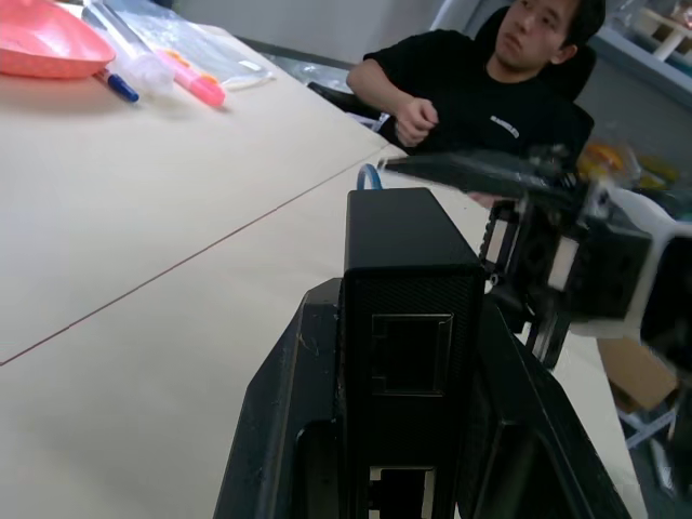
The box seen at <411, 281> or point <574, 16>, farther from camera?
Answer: Point <574, 16> is farther.
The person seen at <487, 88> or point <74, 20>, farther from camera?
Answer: The person seen at <487, 88> is farther.
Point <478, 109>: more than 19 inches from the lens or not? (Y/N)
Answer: Y
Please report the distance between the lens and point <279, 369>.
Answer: 6.7 centimeters.
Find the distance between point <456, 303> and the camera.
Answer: About 6.3 centimeters from the camera.
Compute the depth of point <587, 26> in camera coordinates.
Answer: Its depth is about 89.9 centimeters.
